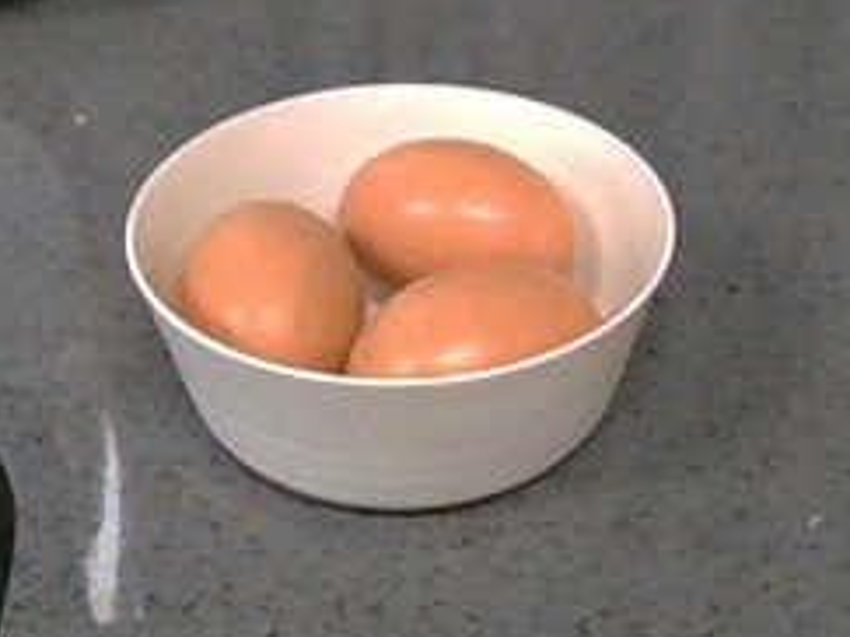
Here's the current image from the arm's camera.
The estimated distance from the white bowl at (452, 439) to the egg at (267, 281) is 5.4 centimeters.
Relative to the camera, the egg at (267, 281) sits at a depth of 29.6 centimeters.
A grasp on the white bowl at (452, 439) requires a jaw opening of about 10.9 centimeters.
The white bowl at (452, 439) appears at a camera distance of 27.2 centimeters.
